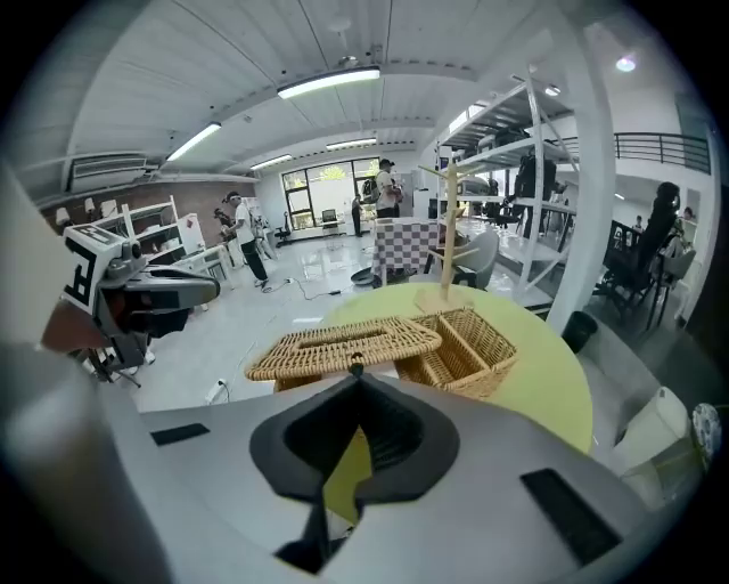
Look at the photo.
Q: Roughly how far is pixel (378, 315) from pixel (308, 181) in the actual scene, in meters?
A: 5.747m
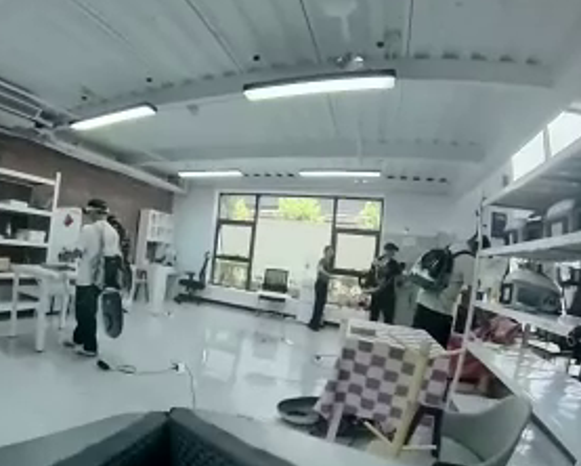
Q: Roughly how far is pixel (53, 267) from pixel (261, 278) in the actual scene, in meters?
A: 3.681m
